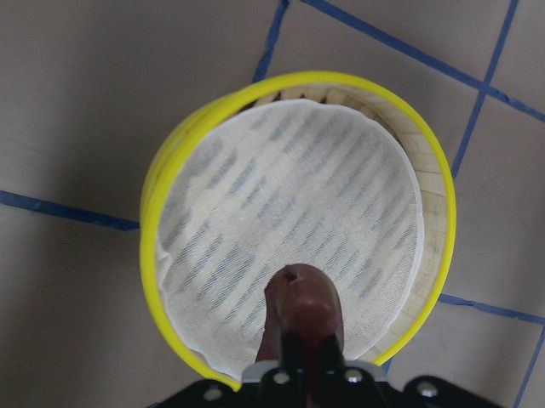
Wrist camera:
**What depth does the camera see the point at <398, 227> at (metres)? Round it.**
That's 0.32 m.

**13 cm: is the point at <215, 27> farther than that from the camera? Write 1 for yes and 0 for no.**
1

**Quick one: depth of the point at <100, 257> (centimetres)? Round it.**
About 33 cm.

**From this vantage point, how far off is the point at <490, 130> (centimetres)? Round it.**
44 cm from the camera.

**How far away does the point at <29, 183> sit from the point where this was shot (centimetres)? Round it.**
It's 31 cm away.

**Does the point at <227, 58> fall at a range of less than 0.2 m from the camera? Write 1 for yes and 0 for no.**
0

